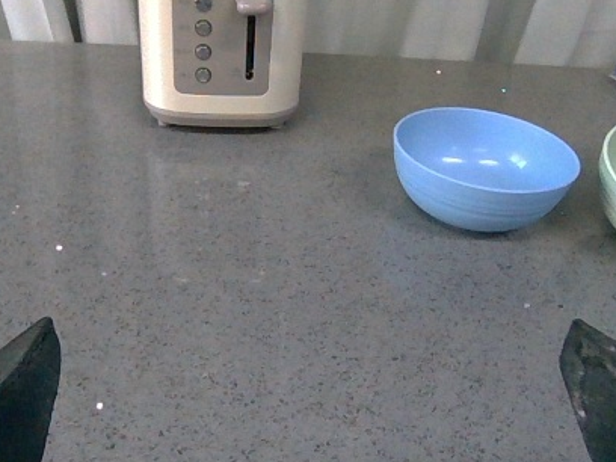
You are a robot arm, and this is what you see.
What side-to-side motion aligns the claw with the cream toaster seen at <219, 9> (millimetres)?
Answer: 32 millimetres to the left
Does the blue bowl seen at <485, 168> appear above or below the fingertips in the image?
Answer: above
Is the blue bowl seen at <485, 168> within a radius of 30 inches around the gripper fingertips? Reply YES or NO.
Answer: YES
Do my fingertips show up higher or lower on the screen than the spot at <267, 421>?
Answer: higher
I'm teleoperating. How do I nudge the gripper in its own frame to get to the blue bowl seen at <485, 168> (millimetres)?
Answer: 190 millimetres to the right, 149 millimetres down and 378 millimetres forward
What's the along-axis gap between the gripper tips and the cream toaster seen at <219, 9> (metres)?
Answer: 0.445 metres
